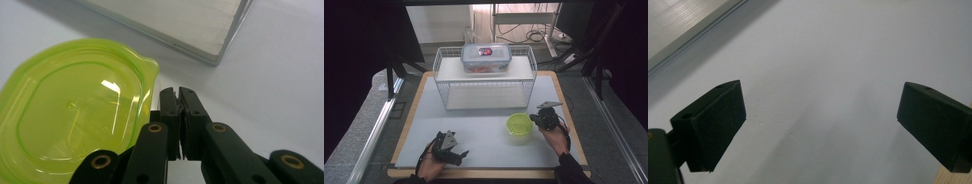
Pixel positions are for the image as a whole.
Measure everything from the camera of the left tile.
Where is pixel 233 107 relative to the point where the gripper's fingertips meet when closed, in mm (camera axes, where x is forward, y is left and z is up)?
(50, -61, -9)

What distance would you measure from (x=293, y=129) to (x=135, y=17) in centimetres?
20.7

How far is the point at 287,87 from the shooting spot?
169 millimetres

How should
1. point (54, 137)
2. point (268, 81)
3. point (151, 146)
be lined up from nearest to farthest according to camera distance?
point (151, 146), point (54, 137), point (268, 81)

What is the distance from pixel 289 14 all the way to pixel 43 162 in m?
0.310

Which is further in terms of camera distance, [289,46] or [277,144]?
[289,46]

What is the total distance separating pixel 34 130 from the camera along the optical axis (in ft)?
0.487

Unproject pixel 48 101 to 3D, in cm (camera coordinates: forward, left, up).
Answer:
(16.6, 11.4, -1.0)

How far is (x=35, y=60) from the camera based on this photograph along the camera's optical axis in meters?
0.182

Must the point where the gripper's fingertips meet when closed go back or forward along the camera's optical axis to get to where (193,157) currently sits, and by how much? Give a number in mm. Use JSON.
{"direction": "back", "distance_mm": 35}

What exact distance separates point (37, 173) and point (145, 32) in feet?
0.565

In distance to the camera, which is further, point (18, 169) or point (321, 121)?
point (321, 121)

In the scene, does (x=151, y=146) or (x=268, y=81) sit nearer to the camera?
(x=151, y=146)

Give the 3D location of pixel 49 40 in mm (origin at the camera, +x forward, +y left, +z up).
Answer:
(213, 145, 66)

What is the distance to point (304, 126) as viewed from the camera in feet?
0.496

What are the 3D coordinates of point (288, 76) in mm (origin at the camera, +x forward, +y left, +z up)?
(175, -134, 16)

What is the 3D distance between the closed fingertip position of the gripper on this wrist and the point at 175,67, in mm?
81

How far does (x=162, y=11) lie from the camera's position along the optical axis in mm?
208

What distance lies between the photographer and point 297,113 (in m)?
0.157

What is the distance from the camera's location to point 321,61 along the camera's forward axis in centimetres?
18.1

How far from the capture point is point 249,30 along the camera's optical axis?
20.5cm

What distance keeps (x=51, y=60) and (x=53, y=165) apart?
115 millimetres

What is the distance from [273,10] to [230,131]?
229 millimetres

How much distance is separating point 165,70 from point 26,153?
0.472 ft

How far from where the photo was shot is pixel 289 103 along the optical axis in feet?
0.532

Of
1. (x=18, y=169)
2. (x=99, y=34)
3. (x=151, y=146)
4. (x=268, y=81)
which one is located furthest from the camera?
(x=99, y=34)

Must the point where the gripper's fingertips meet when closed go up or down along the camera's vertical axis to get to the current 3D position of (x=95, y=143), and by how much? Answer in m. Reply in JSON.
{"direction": "down", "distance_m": 0.037}
